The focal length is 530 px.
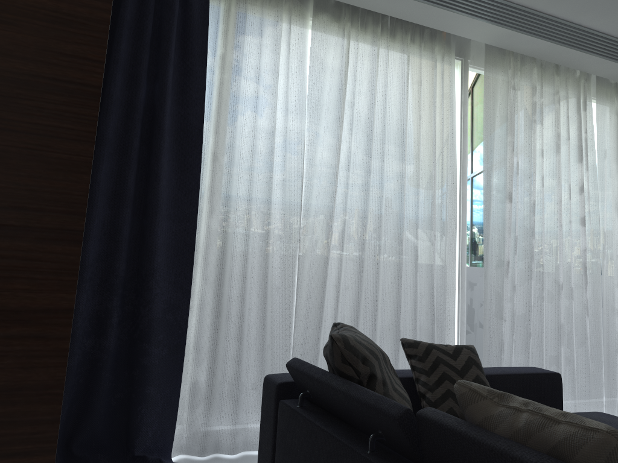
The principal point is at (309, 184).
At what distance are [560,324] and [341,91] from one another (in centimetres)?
220

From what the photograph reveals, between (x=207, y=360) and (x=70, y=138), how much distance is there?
1.99 m

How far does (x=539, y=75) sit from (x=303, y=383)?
296 cm

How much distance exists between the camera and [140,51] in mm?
2682

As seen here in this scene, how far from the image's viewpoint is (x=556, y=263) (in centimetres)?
371

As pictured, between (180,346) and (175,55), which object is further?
(175,55)

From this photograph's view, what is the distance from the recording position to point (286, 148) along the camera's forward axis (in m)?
3.03

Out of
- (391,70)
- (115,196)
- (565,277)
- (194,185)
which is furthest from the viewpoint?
(565,277)

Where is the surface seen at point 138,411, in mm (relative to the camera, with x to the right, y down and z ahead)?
(-793, 1059, 2480)

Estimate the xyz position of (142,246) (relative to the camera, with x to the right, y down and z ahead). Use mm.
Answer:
(-814, 308, 2611)

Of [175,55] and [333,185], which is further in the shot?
[333,185]

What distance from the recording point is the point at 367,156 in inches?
127

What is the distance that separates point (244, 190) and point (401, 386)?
1.34m

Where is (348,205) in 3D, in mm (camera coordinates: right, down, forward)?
(238, 128, 3212)

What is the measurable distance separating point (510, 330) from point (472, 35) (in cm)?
196

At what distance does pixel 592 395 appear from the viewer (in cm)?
373

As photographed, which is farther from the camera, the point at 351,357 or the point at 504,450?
the point at 351,357

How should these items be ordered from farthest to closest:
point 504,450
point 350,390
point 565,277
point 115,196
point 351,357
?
point 565,277
point 115,196
point 351,357
point 350,390
point 504,450

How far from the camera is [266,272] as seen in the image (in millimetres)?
2856

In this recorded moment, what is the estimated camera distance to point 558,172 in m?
3.80

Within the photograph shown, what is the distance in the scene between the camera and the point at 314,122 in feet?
10.3

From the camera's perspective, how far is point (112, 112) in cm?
257

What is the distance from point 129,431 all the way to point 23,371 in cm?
180
